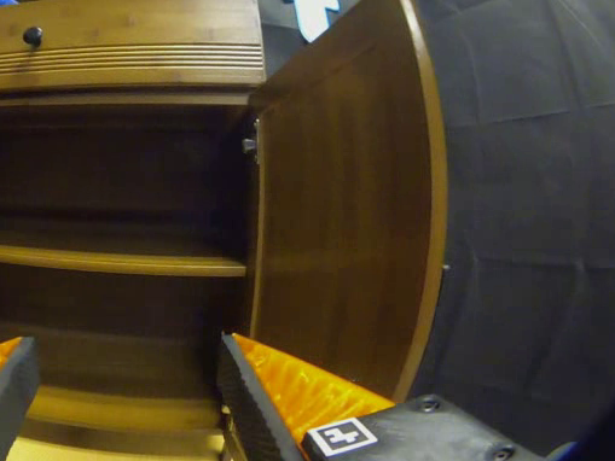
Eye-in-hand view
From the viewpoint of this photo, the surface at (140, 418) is twenty inches away.
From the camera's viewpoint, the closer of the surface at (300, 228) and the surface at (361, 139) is the surface at (361, 139).
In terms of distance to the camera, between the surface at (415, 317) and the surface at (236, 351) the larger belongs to the surface at (415, 317).
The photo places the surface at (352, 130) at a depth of nine inches.
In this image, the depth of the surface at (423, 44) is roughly six inches.
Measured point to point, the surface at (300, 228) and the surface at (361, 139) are five inches apart.
